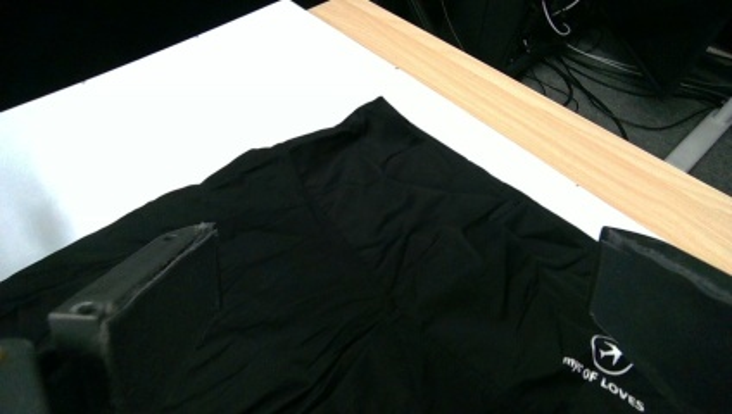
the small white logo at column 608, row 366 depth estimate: 0.193 meters
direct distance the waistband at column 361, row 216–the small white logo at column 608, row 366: 0.164 meters
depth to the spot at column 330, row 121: 0.332 meters
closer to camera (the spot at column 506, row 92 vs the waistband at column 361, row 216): the waistband at column 361, row 216
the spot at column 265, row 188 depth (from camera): 0.272 meters
